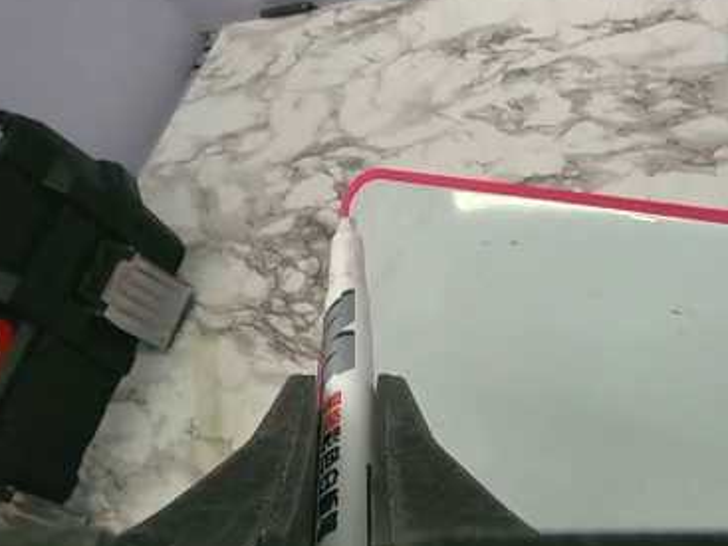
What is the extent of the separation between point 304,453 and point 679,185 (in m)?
0.502

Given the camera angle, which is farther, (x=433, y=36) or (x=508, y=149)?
(x=433, y=36)

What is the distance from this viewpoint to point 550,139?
2.038ft

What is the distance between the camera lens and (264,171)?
78.8 centimetres

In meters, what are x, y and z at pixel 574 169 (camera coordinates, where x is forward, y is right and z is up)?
(0.594, 0.161, 0.079)

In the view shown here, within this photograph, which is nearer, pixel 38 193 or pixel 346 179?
pixel 38 193

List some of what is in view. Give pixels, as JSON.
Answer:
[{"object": "white marker", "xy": [342, 308]}]

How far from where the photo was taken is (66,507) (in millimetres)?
678

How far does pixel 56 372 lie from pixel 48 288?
0.234 ft

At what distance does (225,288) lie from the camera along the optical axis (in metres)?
0.725

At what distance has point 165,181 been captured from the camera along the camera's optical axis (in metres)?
0.867

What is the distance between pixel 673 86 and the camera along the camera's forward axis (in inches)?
23.19

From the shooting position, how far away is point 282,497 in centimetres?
8.8

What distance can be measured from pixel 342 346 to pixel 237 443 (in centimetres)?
49.7

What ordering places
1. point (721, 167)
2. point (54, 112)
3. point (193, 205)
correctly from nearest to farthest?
1. point (721, 167)
2. point (193, 205)
3. point (54, 112)

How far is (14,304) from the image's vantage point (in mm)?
614

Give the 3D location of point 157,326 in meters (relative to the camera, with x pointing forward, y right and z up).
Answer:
(0.712, -0.187, -0.049)

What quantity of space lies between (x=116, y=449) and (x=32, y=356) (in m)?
0.115
